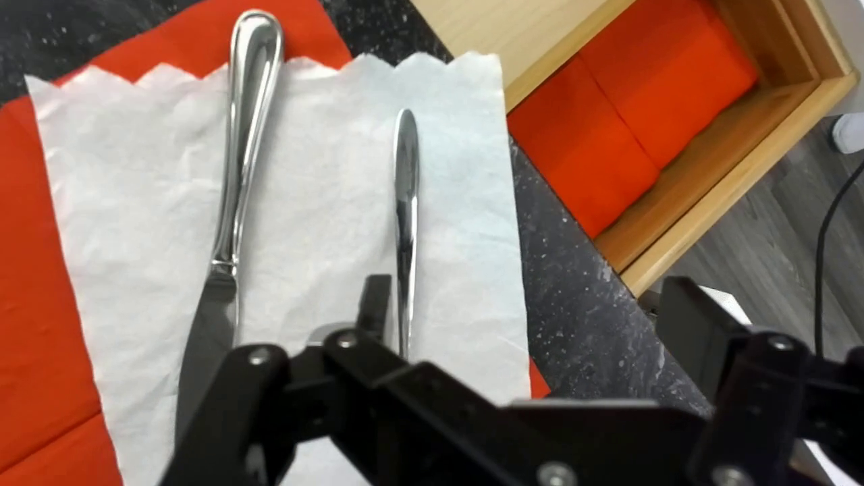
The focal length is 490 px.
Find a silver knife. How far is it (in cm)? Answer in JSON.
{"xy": [406, 146], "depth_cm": 23.5}
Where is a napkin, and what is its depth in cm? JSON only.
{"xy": [133, 136], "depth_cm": 20.8}
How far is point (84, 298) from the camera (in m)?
0.21
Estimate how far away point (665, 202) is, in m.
0.41
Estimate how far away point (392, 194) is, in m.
0.24
